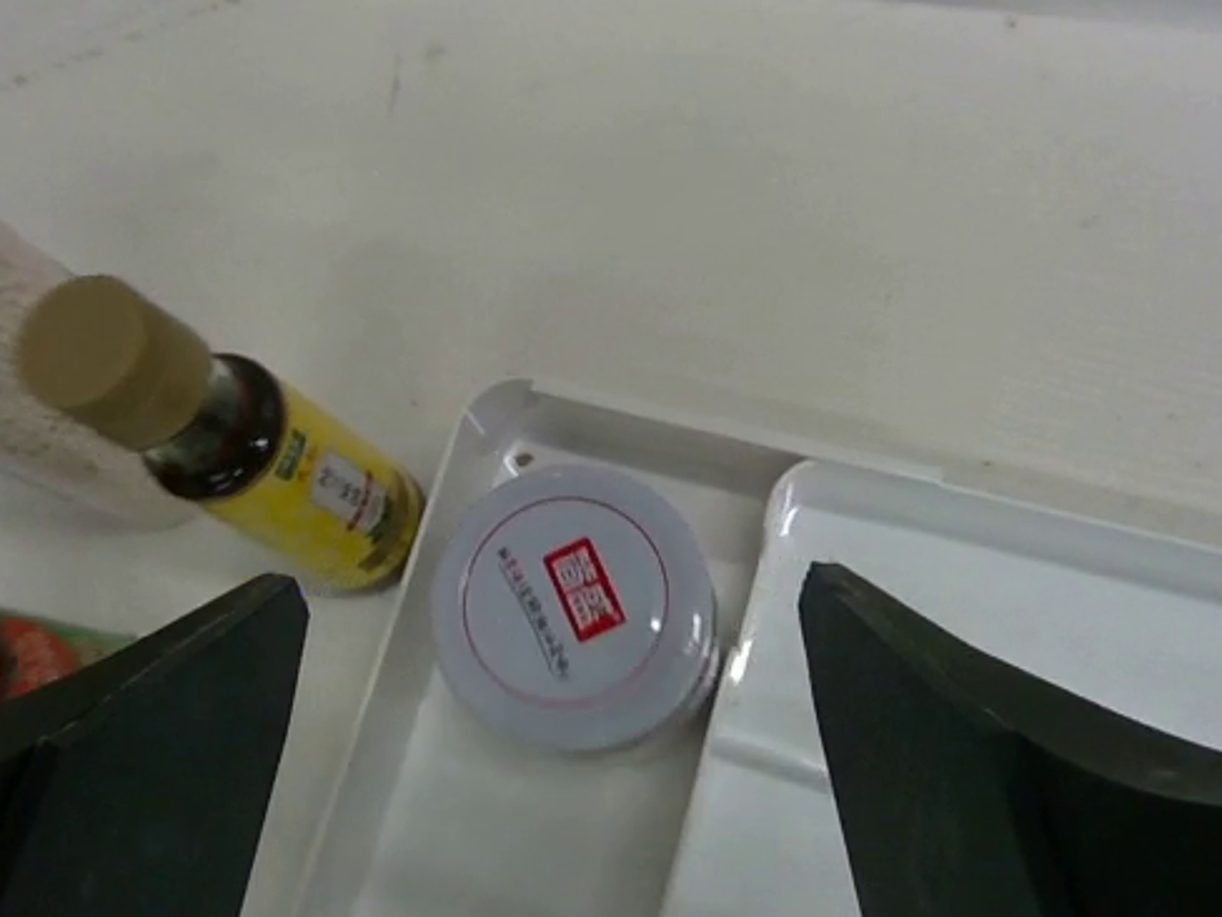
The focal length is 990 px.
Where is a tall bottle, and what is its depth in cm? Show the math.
Location: (231, 442)
Edge pixels: (177, 495), (266, 370)
Span in the image = sqrt((266 - 177)^2 + (495 - 370)^2) = 153 px
Actual span ≈ 3.5 cm
Depth = focal length * actual span / span in the image = 990 * 3.5 / 153 = 22.6 cm
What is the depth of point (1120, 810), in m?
0.061
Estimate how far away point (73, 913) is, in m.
0.082
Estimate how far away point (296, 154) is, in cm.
38.4
